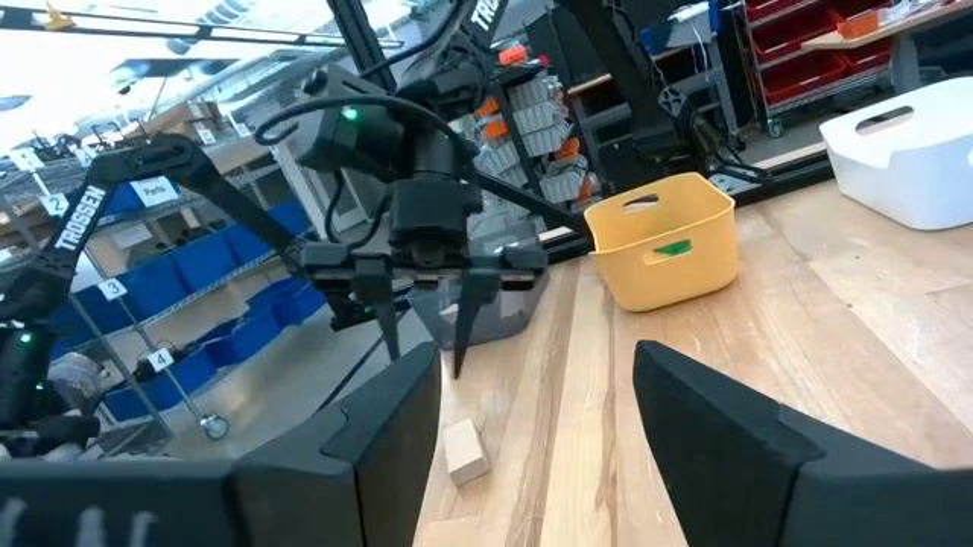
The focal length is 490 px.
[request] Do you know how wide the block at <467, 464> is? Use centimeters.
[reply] 2.9 cm
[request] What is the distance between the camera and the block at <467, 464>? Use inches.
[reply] 14.5 in
